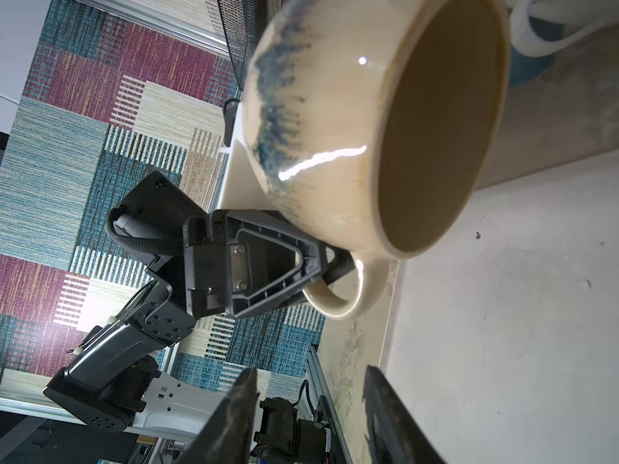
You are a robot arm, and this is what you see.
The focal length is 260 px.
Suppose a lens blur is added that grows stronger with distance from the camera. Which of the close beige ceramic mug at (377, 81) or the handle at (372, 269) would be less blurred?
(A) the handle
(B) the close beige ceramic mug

B

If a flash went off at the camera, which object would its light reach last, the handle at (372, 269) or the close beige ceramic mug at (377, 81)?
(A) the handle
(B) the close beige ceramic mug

A

